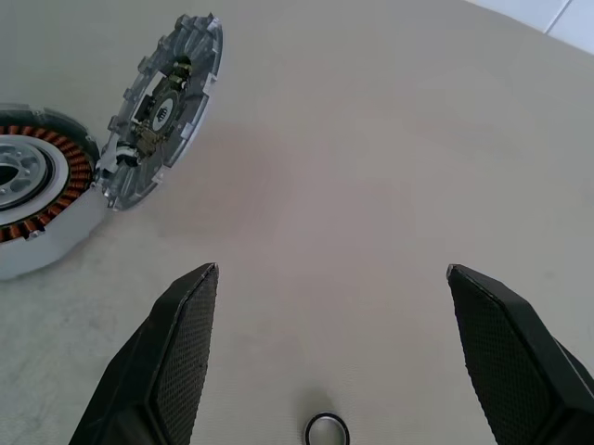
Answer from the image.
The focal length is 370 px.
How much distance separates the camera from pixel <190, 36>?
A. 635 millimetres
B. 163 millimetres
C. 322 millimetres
B. 163 millimetres
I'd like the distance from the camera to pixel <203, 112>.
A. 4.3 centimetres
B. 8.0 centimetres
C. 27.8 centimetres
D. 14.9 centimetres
D. 14.9 centimetres
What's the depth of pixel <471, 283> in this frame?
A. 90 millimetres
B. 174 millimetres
A. 90 millimetres
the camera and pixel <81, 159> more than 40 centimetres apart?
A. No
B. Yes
A. No
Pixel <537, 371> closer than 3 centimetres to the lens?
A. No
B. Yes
A. No
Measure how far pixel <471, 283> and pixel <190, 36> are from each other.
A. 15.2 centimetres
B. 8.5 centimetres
A. 15.2 centimetres
